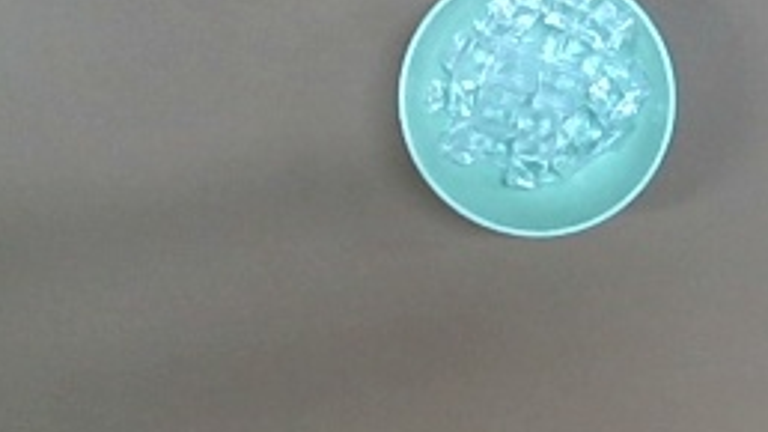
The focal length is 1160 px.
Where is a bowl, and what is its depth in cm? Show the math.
Pixel: (421, 93)
Edge pixels: (397, 99), (677, 99)
Size in pixels = 677 − 397 = 280 px
True size ≈ 13.9 cm
Depth = focal length × true size ÷ size in pixels = 1160 × 13.9 ÷ 280 = 57.6 cm
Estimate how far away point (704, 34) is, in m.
0.605
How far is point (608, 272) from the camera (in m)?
0.631
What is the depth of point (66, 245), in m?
0.637
